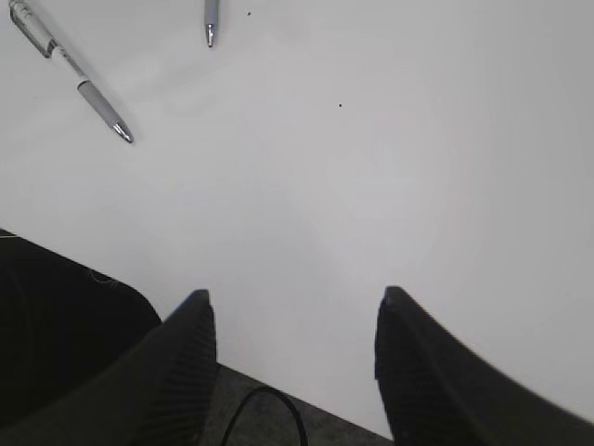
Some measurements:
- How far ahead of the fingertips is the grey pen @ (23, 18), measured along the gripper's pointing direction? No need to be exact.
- 28 cm
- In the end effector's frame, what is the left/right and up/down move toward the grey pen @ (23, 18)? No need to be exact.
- 20 cm to the left; 6 cm up
